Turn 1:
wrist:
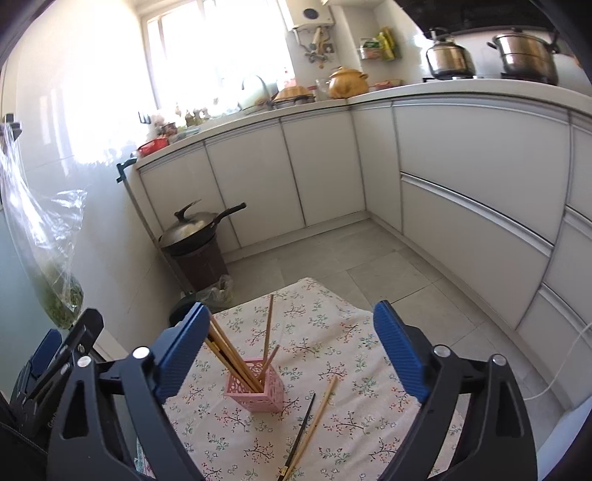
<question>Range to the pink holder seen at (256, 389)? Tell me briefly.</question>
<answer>The pink holder seen at (256, 389) sits about 34.1 cm away.</answer>
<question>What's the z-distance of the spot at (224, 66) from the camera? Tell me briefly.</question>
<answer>The spot at (224, 66) sits about 130.4 cm away.</answer>
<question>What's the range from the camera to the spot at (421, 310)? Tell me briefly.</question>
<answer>Its depth is about 73.8 cm.</answer>
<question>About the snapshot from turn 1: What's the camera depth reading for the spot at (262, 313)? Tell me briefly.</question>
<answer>Depth: 56.8 cm.</answer>
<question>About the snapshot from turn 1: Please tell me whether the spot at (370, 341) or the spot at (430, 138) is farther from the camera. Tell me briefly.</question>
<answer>The spot at (430, 138) is further away.</answer>
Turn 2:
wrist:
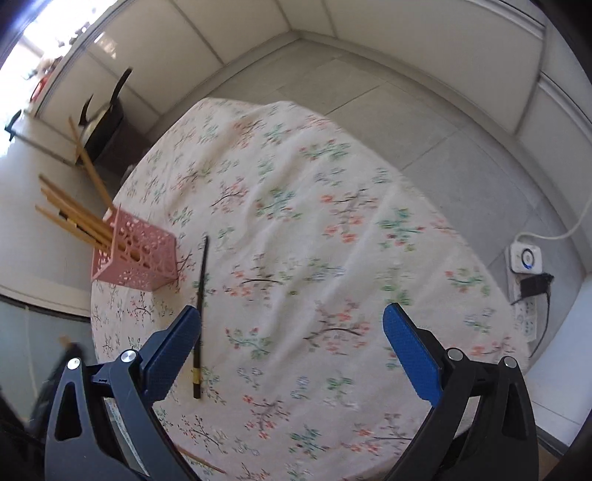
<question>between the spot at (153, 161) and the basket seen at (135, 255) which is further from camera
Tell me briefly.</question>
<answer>I think the spot at (153, 161).</answer>
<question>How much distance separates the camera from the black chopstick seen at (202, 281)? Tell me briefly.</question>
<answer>Somewhere near 24.7 cm.</answer>
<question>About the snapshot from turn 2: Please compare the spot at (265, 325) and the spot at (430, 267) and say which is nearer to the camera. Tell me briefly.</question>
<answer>The spot at (430, 267) is closer.</answer>
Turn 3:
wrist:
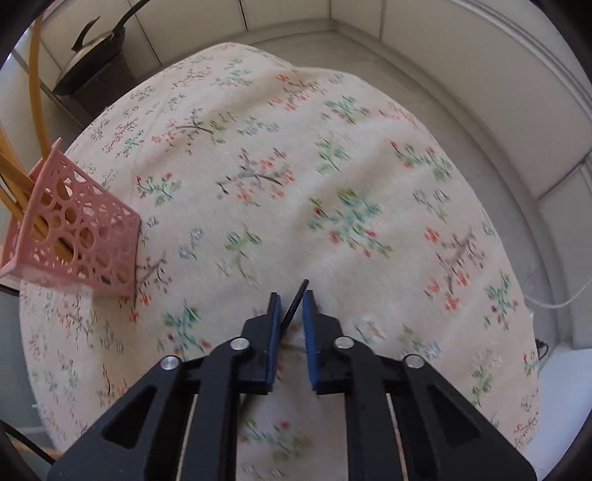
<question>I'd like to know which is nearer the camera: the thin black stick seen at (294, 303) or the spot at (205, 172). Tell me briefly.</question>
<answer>The thin black stick seen at (294, 303) is in front.</answer>
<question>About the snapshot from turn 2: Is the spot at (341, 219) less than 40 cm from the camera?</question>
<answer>Yep</answer>
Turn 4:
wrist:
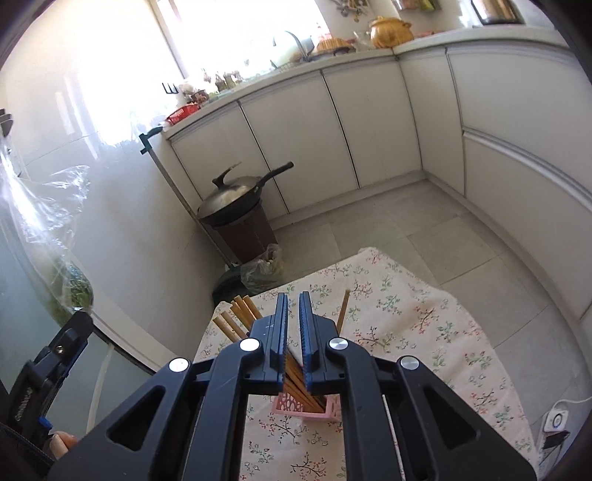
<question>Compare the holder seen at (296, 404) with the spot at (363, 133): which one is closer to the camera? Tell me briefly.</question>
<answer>I'd say the holder seen at (296, 404).</answer>
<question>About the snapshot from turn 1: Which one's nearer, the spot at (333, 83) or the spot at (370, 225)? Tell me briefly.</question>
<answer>It looks like the spot at (333, 83) is nearer.</answer>
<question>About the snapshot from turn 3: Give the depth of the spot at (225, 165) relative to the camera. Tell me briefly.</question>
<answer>Close to 16.0 cm.</answer>
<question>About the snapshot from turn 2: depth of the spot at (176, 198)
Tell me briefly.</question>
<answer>Its depth is about 30.6 cm.</answer>
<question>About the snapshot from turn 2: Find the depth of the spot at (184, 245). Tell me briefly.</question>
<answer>Estimated at 27.8 cm.</answer>
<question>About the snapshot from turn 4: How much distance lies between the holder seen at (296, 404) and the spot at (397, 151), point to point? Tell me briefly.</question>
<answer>The distance is about 117.9 cm.</answer>
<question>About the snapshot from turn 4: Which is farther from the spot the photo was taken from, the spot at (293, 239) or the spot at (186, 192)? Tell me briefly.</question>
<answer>Farther: the spot at (293, 239)</answer>
